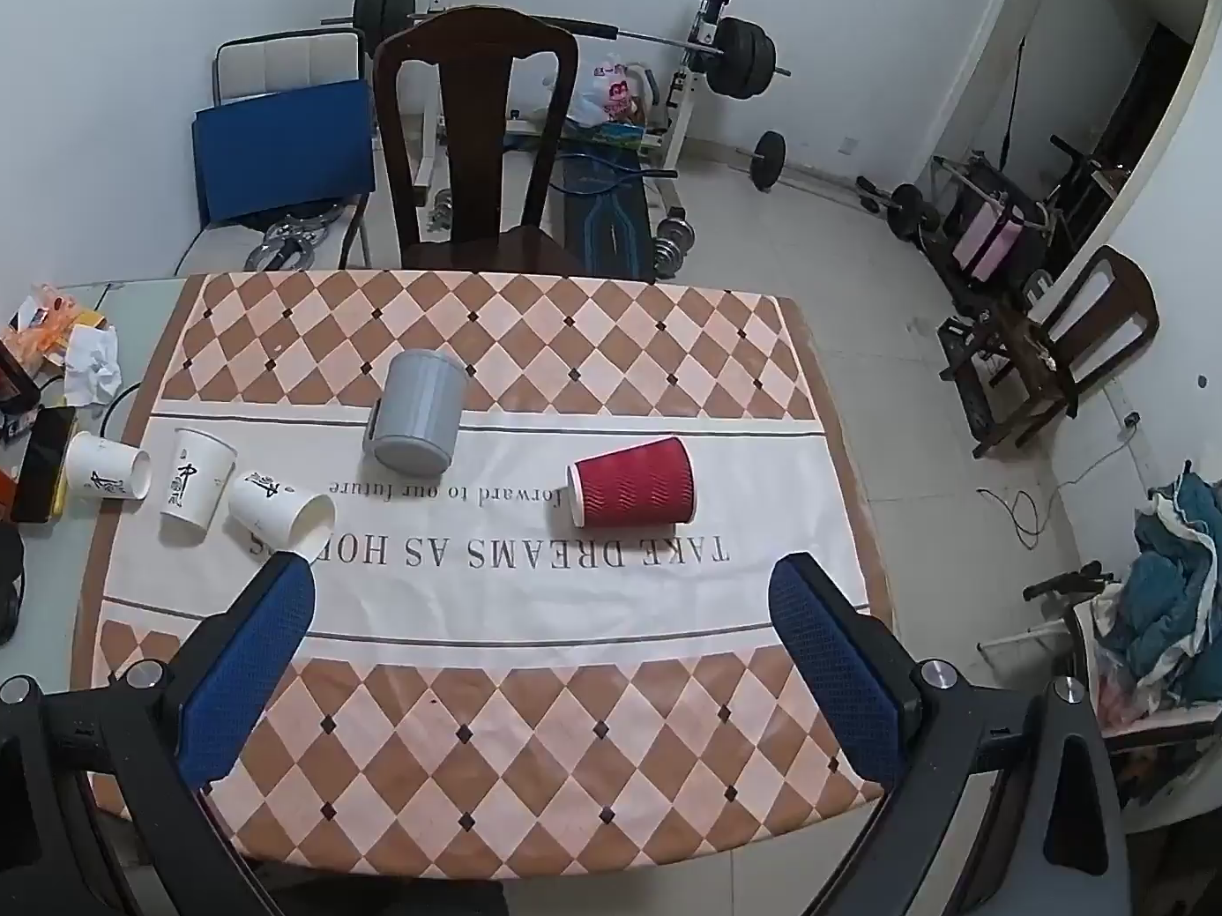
Query: Excluding the object nearer the left edge of the view, which one remains, the white paper cup at (107, 469) or the black disc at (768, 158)? Answer in JSON.
Result: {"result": "the black disc"}
Query: In image pixel coordinates, with x growing rightward, does the black disc have a smaller x value than the white paper cup at (107, 469)? Answer in JSON.
Result: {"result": "no"}
Query: A rope from the camera is just long enough to reach the black disc. Would it reach the white paper cup at (107, 469) too? Answer in JSON.
Result: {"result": "yes"}
